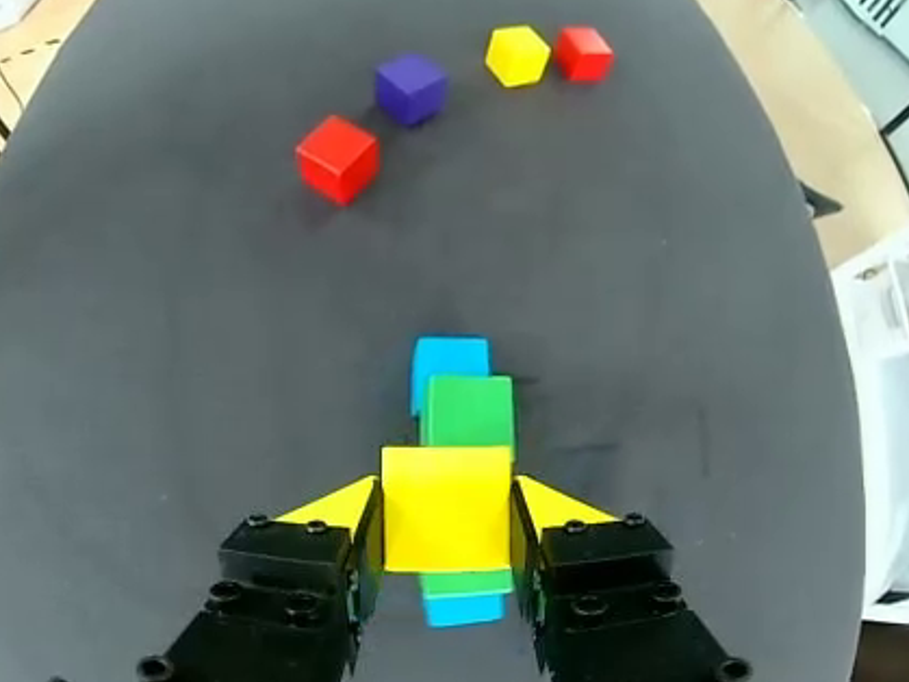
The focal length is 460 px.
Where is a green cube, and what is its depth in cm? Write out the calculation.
Position in the image: (465, 413)
Opposite edges: (424, 411), (513, 411)
Size in pixels = 513 − 424 = 89 px
Real size ≈ 3.0 cm
Distance = focal length × real size ÷ size in pixels = 460 × 3.0 ÷ 89 = 15.5 cm
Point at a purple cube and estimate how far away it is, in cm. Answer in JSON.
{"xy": [413, 83], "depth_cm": 23.5}
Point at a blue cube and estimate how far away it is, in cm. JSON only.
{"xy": [445, 613], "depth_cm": 15.2}
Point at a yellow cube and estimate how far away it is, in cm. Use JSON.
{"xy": [519, 55], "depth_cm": 26.3}
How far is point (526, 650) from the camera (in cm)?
17.6
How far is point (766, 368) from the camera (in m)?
0.250
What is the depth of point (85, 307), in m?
0.189
